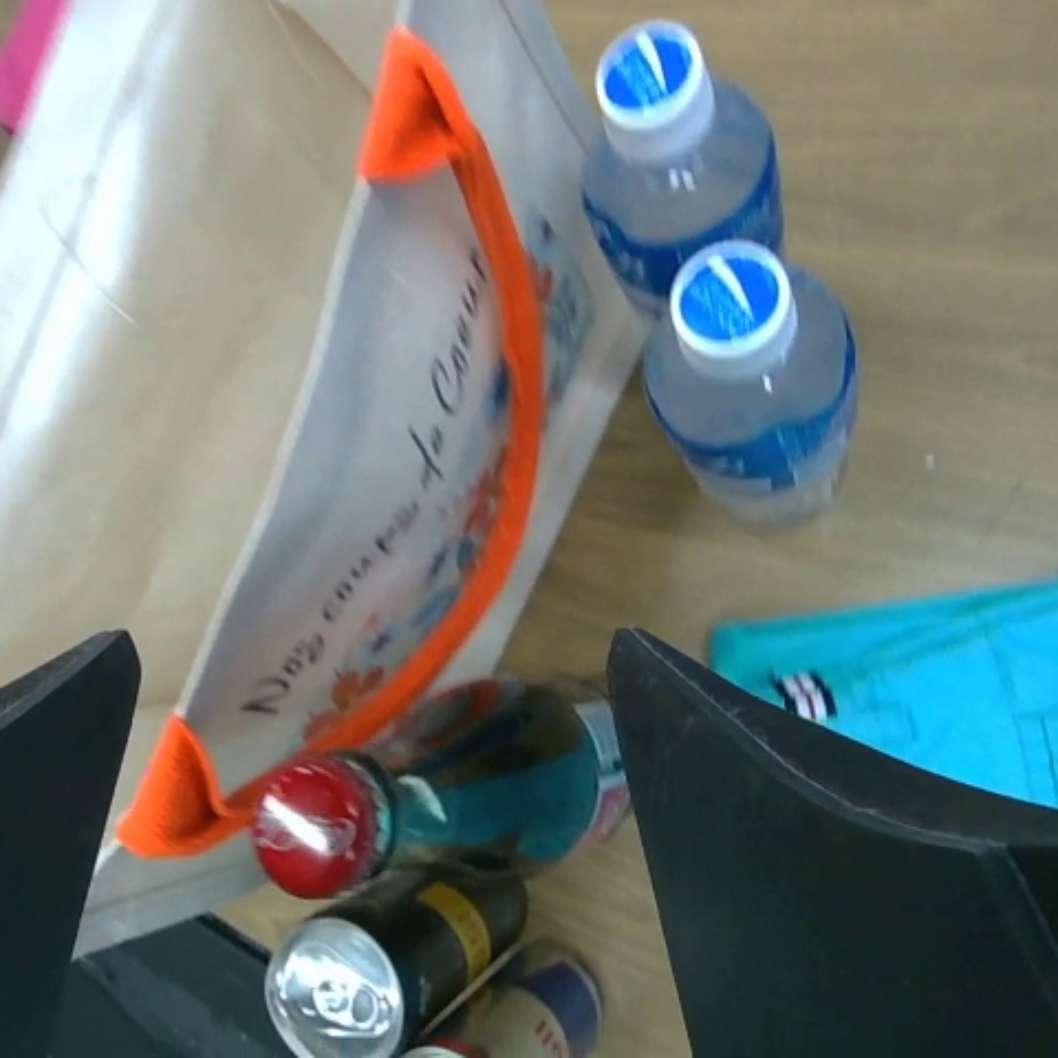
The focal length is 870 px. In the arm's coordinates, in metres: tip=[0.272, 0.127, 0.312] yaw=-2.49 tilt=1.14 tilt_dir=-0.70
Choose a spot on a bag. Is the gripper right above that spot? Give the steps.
Bag: pixel (252, 413)
Where the gripper would land: (665, 690)
Gap right in the picture ≈ -0.161 m
Gap up in the picture ≈ 0.132 m
Picture right, in the arm's axes = (cos(yaw), sin(yaw)) = (cos(-2.49), sin(-2.49)) = (-0.795, -0.606)
Picture up, in the arm's axes = (-sin(yaw), cos(yaw)) = (0.606, -0.795)
Move = gap right × picture right + gap up × picture up = -0.161 × (-0.795, -0.606) + 0.132 × (0.606, -0.795) = (0.208, -0.007) m
Goal = tip + move = (0.272, 0.127) + (0.208, -0.007) = (0.480, 0.120) m
Length of the move = √(0.208² + (-0.007)²) = 0.208 m
Lined up (within 0.02 m)? 0.208 ≥ 0.02, so no
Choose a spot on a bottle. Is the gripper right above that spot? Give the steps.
Bottle: pixel (684, 166)
Where the gripper would land: (665, 690)
Gap right in the picture ≈ 0.049 m
Gap up in the picture ≈ 0.148 m
Picture right, in the arm's axes = (cos(yaw), sin(yaw)) = (cos(-2.49), sin(-2.49)) = (-0.795, -0.606)
Picture up, in the arm's axes = (-sin(yaw), cos(yaw)) = (0.606, -0.795)
Move = gap right × picture right + gap up × picture up = 0.049 × (-0.795, -0.606) + 0.148 × (0.606, -0.795) = (0.051, -0.147) m
Goal = tip + move = (0.272, 0.127) + (0.051, -0.147) = (0.323, -0.020) m
Length of the move = √(0.051² + (-0.147)²) = 0.156 m
Lined up (within 0.02 m)? 0.156 ≥ 0.02, so no
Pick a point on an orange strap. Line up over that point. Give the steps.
Orange strap: pixel (424, 131)
Where the gripper would land: (665, 690)
Gap right in the picture ≈ -0.007 m
Gap up in the picture ≈ 0.133 m
Picture right, in the arm's axes = (cos(yaw), sin(yaw)) = (cos(-2.49), sin(-2.49)) = (-0.795, -0.606)
Picture up, in the arm's axes = (-sin(yaw), cos(yaw)) = (0.606, -0.795)
Move = gap right × picture right + gap up × picture up = -0.007 × (-0.795, -0.606) + 0.133 × (0.606, -0.795) = (0.086, -0.101) m
Goal = tip + move = (0.272, 0.127) + (0.086, -0.101) = (0.358, 0.026) m
Length of the move = √(0.086² + (-0.101)²) = 0.133 m
Already lined up (within 0.02 m)? 0.133 ≥ 0.02, so no
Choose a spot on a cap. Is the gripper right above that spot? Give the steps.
Cap: pixel (653, 78)
Where the gripper would land: (665, 690)
Gap right in the picture ≈ 0.045 m
Gap up in the picture ≈ 0.162 m
Picture right, in the arm's axes = (cos(yaw), sin(yaw)) = (cos(-2.49), sin(-2.49)) = (-0.795, -0.606)
Picture up, in the arm's axes = (-sin(yaw), cos(yaw)) = (0.606, -0.795)
Move = gap right × picture right + gap up × picture up = 0.045 × (-0.795, -0.606) + 0.162 × (0.606, -0.795) = (0.062, -0.156) m
Goal = tip + move = (0.272, 0.127) + (0.062, -0.156) = (0.334, -0.029) m
Length of the move = √(0.062² + (-0.156)²) = 0.168 m
Lined up (within 0.02 m)? 0.168 ≥ 0.02, so no
